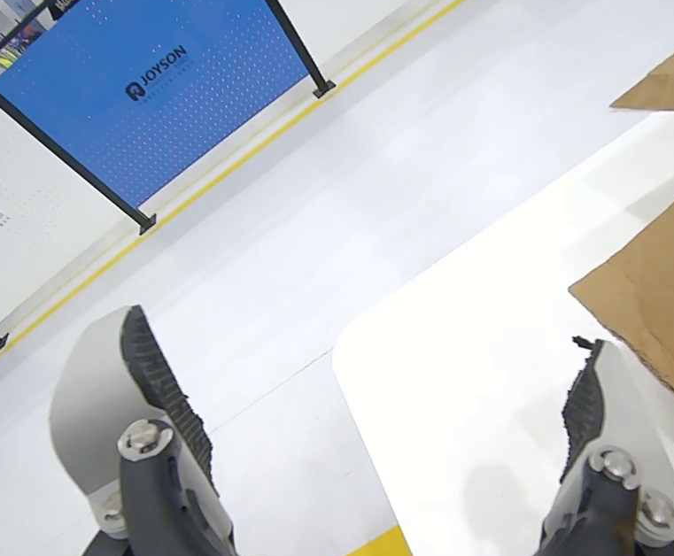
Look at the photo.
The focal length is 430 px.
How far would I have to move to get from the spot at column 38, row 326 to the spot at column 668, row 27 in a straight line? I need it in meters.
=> 3.64
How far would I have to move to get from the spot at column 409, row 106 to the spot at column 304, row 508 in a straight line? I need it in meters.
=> 1.80
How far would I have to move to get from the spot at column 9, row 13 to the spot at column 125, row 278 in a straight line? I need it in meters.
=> 5.33
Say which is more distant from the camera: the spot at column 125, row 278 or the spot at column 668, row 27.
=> spot at column 125, row 278
